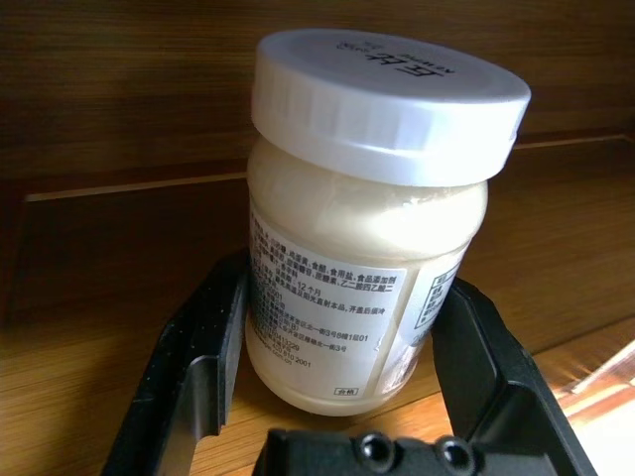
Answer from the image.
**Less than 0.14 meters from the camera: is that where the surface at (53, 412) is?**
Yes

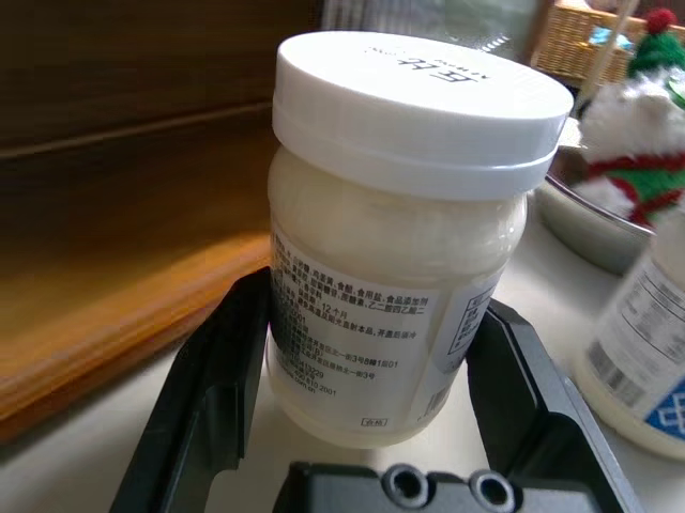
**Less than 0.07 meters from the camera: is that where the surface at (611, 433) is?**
No

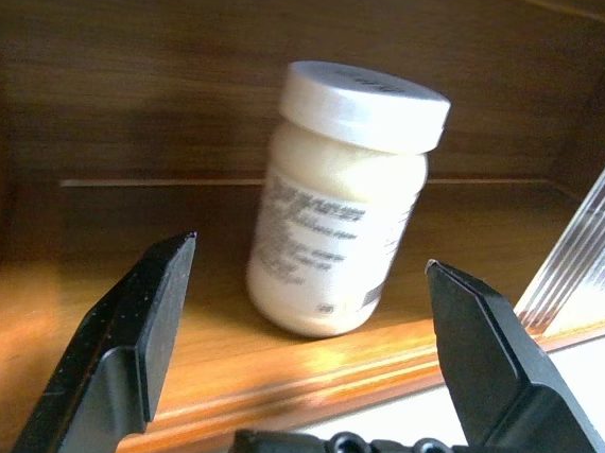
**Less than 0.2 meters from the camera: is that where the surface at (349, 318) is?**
Yes

